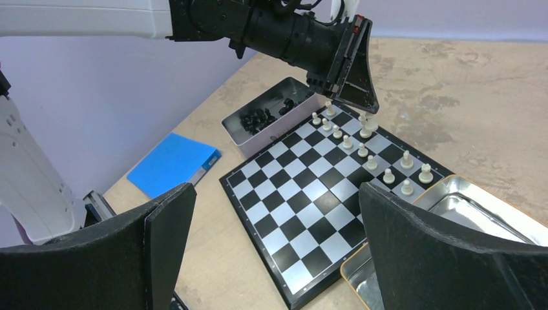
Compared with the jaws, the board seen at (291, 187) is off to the right.
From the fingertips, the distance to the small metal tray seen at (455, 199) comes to 31.6 cm.
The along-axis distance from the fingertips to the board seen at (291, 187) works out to 17.1 cm.
